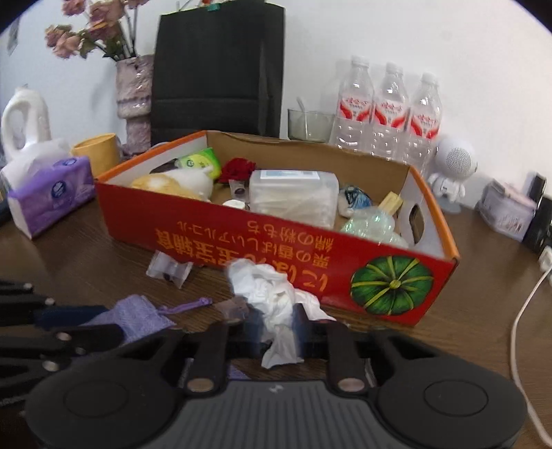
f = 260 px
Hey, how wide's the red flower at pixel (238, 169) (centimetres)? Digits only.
5.1
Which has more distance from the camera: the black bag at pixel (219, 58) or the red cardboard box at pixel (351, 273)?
black bag
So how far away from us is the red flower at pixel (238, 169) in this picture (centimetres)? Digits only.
35.6
